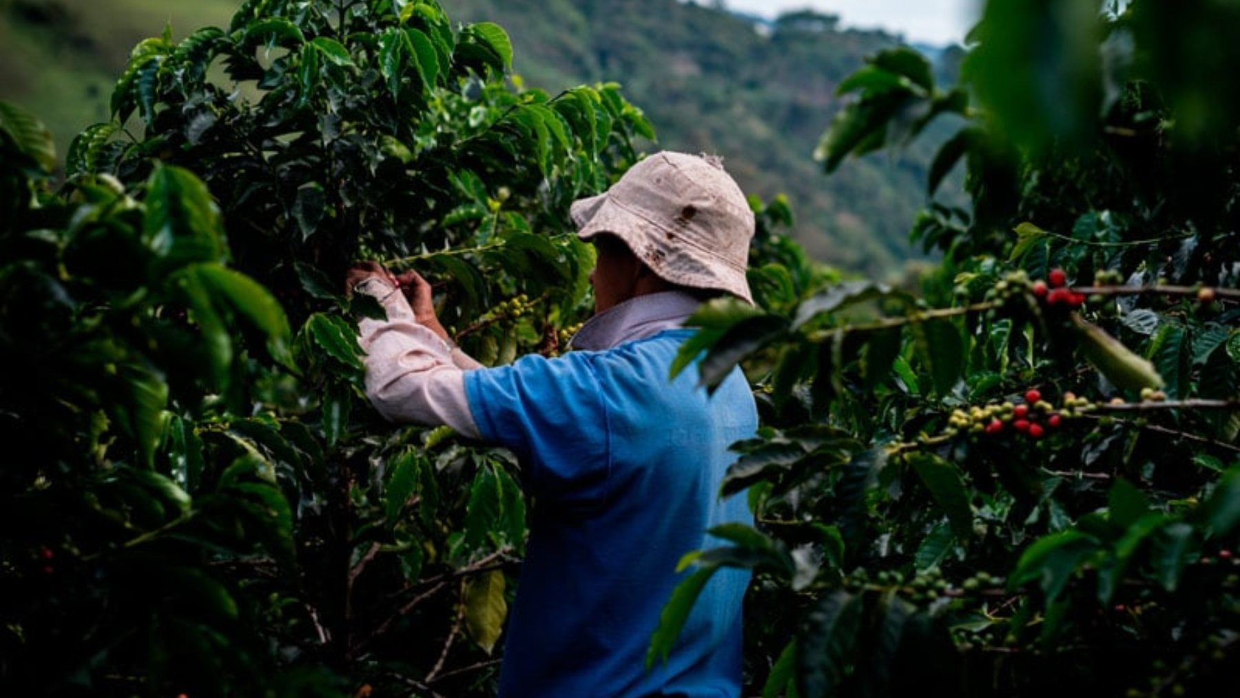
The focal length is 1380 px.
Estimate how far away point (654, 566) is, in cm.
209.4
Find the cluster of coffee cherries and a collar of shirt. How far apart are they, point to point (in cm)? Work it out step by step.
Cluster of coffee cherries: pixel (923, 583), depth ≈ 170.5 cm
Collar of shirt: pixel (635, 320), depth ≈ 221.2 cm
Offset in the image plane ≈ 48.3 cm
Depth offset = 221.2 - 170.5 = 50.7 cm
Straight-line distance = √(offset in the image plane² + depth offset²) = √(48.3² + 50.7²) = 70.0 cm
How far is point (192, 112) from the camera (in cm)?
225.0
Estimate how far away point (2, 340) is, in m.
1.554
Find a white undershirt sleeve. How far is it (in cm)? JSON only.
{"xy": [413, 367], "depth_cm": 212.5}
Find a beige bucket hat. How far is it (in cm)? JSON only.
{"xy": [677, 221], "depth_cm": 220.4}
